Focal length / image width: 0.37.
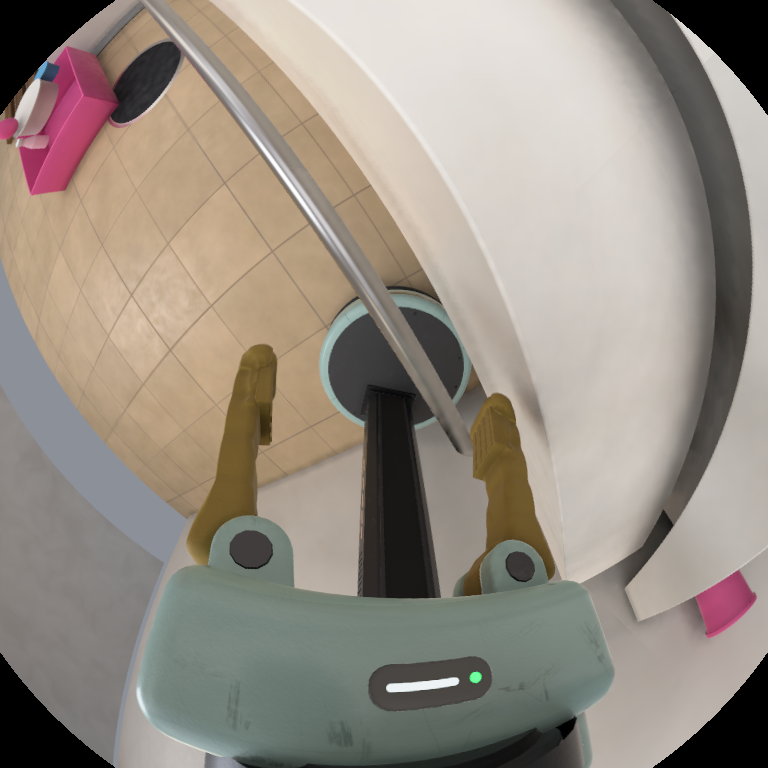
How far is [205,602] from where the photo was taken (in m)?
0.026

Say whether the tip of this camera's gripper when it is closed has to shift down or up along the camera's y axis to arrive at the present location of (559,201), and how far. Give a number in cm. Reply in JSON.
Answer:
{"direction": "up", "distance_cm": 6.6}

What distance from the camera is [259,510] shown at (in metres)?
1.131

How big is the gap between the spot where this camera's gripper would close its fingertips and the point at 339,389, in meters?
0.652

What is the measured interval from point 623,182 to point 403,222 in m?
0.193

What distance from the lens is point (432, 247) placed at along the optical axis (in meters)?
0.165

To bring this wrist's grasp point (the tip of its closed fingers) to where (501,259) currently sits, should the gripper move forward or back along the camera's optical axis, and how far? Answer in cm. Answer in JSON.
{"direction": "back", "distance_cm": 5.6}

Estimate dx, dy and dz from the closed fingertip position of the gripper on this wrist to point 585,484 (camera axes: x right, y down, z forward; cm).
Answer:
(13.2, 6.0, 0.7)

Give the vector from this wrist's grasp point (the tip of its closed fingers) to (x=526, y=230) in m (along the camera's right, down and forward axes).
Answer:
(0.047, -0.054, -0.062)

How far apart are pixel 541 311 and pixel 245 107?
24.2 cm

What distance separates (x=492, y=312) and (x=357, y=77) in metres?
0.109

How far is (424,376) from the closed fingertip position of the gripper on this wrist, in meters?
0.107

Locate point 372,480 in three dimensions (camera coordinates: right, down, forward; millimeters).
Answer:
(-21, 179, 503)

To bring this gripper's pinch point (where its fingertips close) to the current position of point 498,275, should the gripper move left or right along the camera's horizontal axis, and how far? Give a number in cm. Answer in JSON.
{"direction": "right", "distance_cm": 3.8}

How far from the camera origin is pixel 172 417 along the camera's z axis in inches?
42.07

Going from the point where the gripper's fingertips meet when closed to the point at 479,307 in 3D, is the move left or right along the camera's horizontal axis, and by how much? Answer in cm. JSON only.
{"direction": "right", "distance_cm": 4.9}

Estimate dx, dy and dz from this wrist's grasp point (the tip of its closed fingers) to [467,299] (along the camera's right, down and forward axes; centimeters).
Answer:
(5.0, -5.4, 1.9)

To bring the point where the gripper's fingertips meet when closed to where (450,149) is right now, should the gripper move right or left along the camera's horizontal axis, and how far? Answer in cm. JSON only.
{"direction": "right", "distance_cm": 2.1}

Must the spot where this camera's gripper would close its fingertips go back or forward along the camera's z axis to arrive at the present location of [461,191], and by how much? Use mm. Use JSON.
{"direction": "back", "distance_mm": 67}

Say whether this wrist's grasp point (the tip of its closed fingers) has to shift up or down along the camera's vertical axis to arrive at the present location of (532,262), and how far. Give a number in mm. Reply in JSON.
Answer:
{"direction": "up", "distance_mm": 45}
